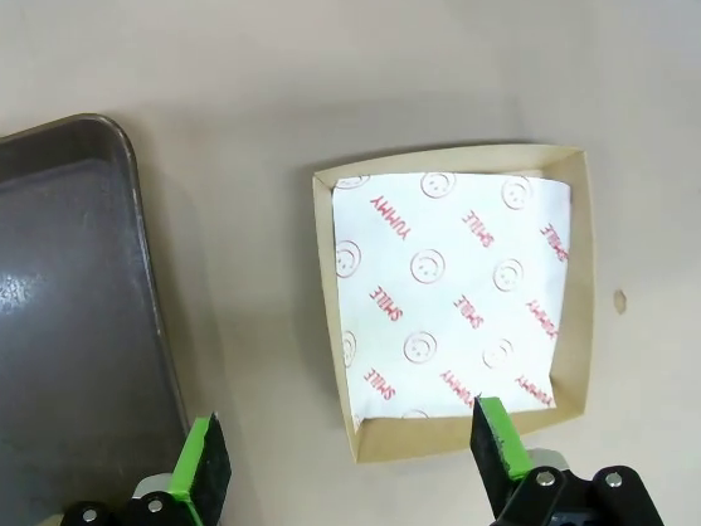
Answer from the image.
Q: what depth is the point at (504, 55) at
Write numbers in words.
A: eight inches
Q: Need depth of the dark plastic tray seen at (37, 344) from the camera. Write numbers in words.
A: nine inches
Q: What depth does the camera see the empty brown cardboard box seen at (459, 290) at? Write numbers in words.
A: nine inches
Q: The point at (312, 475) is how far from the camera? Write numbers in words.
A: ten inches
Q: From where this photo was taken, how far away is the point at (394, 293)? Write numbers in words.
A: nine inches
Q: what's the real distance the dark plastic tray seen at (37, 344) to the empty brown cardboard box seen at (459, 290)
Write numbers in words.
A: nine inches
Q: what's the real distance the point at (441, 464) to the point at (33, 467)
Write numbers in words.
A: eleven inches
